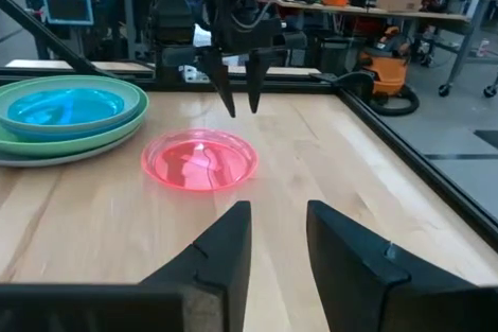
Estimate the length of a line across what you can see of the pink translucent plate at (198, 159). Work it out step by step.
Actual size ≈ 16.0 cm
Edges: (142, 159), (258, 159)
Apparent size = 258 − 142 = 116 px
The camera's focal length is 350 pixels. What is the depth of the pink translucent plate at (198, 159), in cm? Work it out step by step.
Depth = focal length × actual size / apparent size = 350 × 16.0 / 116 = 48.3 cm
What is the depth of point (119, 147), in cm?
49.4
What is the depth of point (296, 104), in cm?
69.5
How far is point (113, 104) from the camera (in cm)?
54.2
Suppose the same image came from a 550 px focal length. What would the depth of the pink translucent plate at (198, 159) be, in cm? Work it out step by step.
Depth = focal length × actual size / apparent size = 550 × 16.0 / 116 = 75.9 cm
